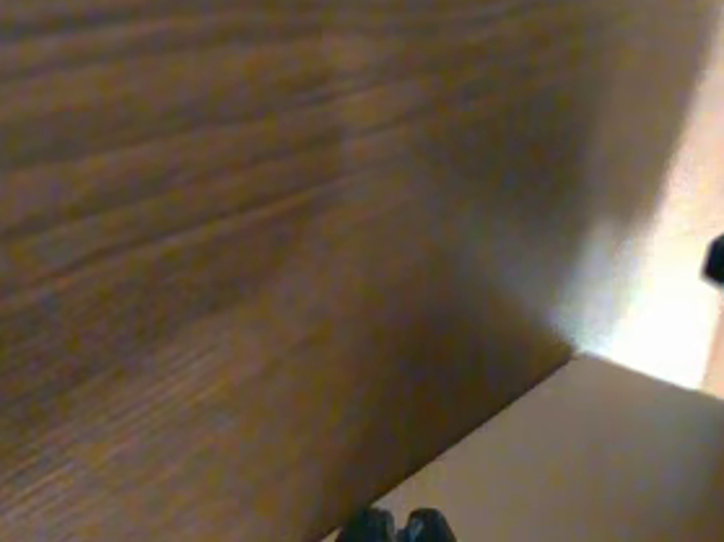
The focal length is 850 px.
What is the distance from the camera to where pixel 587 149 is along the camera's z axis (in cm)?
24.3

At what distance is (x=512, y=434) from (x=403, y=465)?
1.82 inches

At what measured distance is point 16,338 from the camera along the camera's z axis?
0.285ft

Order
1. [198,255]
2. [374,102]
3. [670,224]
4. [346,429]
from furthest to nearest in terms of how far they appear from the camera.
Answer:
[670,224] → [346,429] → [374,102] → [198,255]

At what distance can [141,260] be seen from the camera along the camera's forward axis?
0.10 metres

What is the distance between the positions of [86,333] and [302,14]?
0.160 feet

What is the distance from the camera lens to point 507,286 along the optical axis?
0.711ft

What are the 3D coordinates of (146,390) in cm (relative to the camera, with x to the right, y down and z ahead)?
(-2.7, 1.5, 10.7)

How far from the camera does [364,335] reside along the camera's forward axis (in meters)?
0.15

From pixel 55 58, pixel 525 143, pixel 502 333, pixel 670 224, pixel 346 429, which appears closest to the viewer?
pixel 55 58

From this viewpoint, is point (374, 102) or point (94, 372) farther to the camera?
point (374, 102)

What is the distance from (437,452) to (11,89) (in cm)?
15.3

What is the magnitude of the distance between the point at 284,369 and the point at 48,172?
0.06 meters

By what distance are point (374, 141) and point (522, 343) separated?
12.6 cm

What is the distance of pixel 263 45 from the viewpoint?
0.345 feet

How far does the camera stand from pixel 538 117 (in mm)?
200

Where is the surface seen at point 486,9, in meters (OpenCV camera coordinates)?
(0.024, -0.050, 0.158)

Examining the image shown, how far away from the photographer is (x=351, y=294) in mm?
146

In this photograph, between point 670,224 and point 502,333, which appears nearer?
point 502,333

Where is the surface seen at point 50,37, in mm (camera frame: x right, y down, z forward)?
(-29, -22, 79)

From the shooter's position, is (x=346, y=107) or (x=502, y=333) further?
(x=502, y=333)

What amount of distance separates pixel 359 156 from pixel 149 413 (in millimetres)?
51

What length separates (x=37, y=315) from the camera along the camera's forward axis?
88 millimetres
